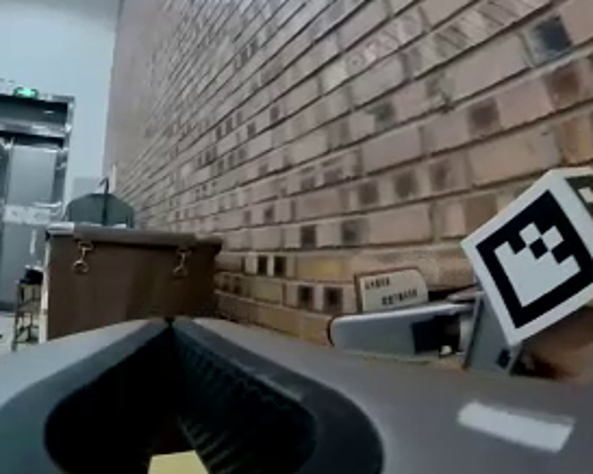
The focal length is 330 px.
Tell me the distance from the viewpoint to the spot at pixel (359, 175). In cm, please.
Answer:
60.3 centimeters
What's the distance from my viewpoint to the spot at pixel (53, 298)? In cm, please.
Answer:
56.3 centimeters
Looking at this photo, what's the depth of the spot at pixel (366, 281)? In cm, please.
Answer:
26.5 centimeters
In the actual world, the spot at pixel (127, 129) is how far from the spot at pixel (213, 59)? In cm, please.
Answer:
182.8 centimeters
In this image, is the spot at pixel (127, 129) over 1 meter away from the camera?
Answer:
Yes
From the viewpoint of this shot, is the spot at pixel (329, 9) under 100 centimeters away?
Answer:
Yes
